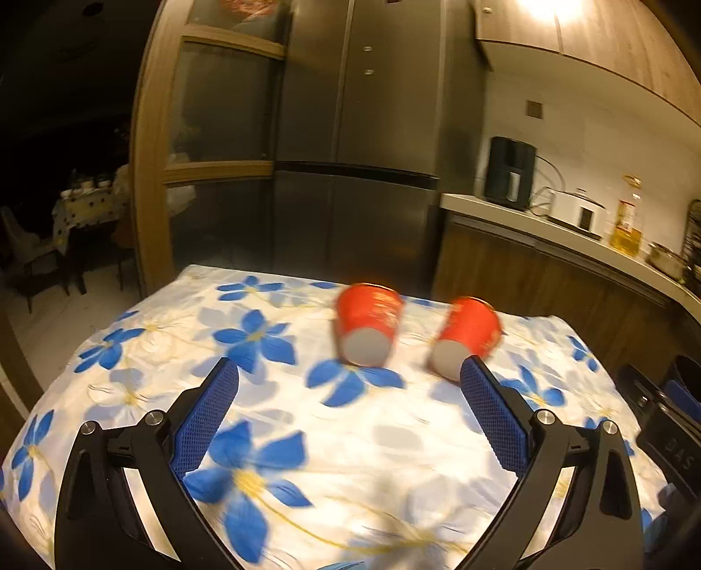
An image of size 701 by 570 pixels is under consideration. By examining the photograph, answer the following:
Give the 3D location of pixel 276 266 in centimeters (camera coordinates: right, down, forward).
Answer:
(-34.2, -9.7, 125.6)

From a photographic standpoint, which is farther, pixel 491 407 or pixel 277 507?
pixel 277 507

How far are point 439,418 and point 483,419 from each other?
0.494 ft

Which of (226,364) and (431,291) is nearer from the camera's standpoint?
(226,364)

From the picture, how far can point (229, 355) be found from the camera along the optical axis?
25.6cm

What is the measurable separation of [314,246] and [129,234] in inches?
43.59

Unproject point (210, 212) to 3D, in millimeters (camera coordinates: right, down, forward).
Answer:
(-597, -323, 1037)

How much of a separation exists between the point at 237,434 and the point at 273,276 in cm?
32.2

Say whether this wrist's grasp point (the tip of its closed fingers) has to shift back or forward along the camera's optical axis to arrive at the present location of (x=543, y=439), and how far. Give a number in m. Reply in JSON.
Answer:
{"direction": "back", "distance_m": 0.078}

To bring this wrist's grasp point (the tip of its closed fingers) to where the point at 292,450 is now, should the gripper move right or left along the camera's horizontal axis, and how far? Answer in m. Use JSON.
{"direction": "left", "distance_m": 0.042}

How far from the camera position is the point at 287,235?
1.152m

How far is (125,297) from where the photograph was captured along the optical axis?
1411 mm

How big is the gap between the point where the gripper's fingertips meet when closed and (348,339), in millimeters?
131

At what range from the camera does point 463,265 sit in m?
0.871

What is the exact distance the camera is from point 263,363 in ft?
0.841

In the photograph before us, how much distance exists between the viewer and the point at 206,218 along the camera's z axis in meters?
1.029

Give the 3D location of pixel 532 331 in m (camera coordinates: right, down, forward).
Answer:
(0.334, 0.080, 0.404)

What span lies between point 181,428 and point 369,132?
0.906m

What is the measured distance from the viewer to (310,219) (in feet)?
3.408

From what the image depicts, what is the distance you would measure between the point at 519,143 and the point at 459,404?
1142mm

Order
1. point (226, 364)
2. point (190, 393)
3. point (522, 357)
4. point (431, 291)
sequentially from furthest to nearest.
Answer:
1. point (431, 291)
2. point (522, 357)
3. point (226, 364)
4. point (190, 393)

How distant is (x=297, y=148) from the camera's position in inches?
38.57

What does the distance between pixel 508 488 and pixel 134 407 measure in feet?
1.042

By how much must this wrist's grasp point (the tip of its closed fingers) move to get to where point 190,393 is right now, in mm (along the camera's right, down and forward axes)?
(-55, 2, -53)

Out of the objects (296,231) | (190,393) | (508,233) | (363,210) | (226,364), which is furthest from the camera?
(296,231)

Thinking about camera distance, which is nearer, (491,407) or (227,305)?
(491,407)

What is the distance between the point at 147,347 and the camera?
233 millimetres
